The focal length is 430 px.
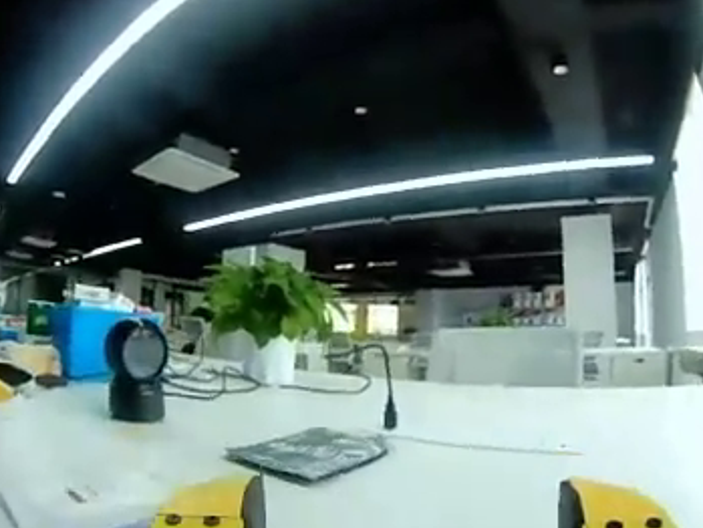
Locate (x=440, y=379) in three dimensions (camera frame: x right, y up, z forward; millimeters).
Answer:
(254, -339, 1198)

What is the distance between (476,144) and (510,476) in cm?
369.6

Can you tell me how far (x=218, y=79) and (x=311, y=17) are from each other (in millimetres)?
1007

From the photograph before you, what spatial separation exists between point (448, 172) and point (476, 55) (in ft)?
5.20

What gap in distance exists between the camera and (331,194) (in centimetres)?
462.4

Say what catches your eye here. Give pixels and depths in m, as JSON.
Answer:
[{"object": "potted plant", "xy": [264, 303], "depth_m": 0.992}, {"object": "scanner", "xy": [135, 369], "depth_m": 0.498}, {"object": "thin microphone stalk", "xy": [389, 416], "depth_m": 0.541}, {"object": "dark sheet packet", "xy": [307, 452], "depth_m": 0.399}]

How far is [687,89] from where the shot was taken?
2313 mm

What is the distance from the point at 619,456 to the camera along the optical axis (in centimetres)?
33.7

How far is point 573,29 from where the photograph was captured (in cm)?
214.4

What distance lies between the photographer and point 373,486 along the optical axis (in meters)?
0.32

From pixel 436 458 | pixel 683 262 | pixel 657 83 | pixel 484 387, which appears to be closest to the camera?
pixel 436 458

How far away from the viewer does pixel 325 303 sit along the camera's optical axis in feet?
3.39

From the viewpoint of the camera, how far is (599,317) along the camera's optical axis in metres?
4.49

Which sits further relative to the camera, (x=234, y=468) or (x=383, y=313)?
(x=383, y=313)

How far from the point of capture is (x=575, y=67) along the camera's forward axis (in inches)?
97.31

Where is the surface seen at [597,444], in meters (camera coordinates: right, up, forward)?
(0.273, -0.208, 0.396)

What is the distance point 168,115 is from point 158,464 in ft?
12.56

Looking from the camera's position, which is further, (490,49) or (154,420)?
(490,49)
